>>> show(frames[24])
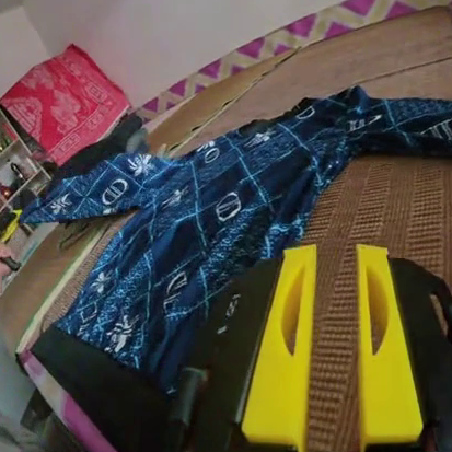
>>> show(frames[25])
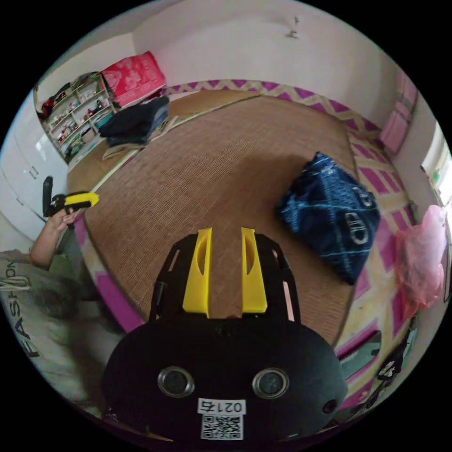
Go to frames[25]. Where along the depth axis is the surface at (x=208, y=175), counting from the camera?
35.0 centimeters.
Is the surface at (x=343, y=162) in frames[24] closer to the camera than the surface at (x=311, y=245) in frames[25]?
No.
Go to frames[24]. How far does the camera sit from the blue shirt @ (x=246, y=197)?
49.9 centimeters.
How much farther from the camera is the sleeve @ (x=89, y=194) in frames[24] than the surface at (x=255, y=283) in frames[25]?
79.2 centimeters.
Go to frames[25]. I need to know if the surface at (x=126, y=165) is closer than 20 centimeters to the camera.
No.
